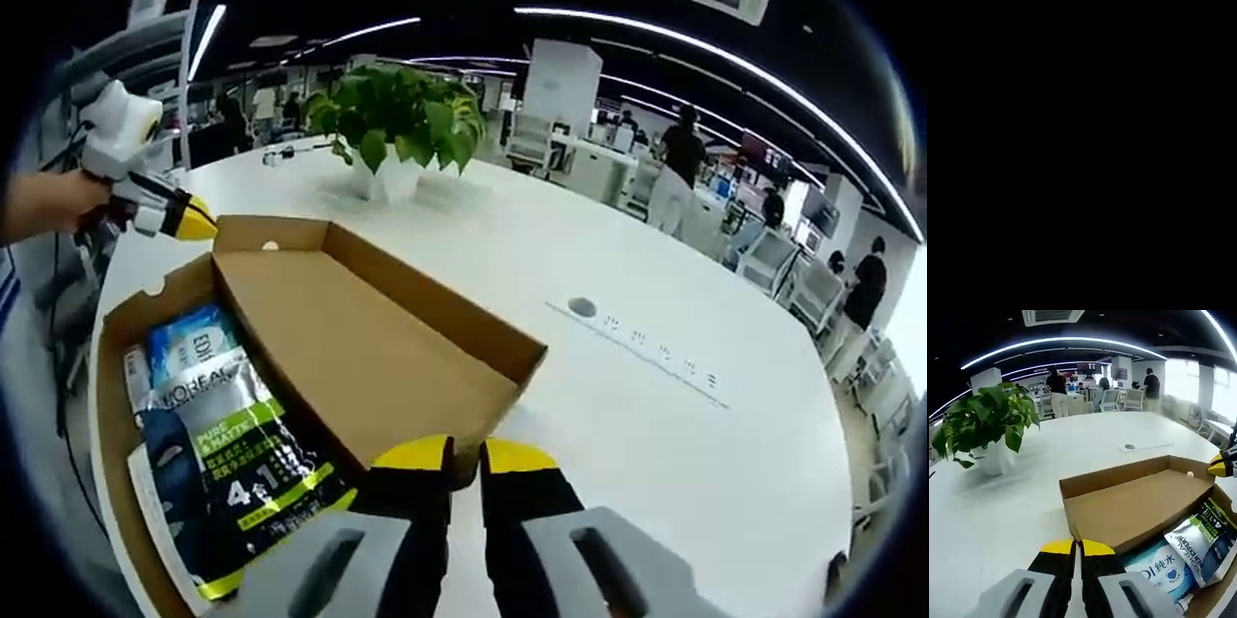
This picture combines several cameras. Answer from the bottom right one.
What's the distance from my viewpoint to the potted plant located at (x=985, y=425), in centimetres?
about 26.5 centimetres
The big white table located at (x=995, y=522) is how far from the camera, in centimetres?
about 24.3 centimetres
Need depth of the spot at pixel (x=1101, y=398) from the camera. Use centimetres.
about 229.5 centimetres
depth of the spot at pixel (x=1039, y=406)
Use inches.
about 109.9 inches
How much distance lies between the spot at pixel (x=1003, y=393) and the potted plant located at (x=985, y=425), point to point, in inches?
about 3.7 inches
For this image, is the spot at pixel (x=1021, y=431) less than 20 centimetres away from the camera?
nope
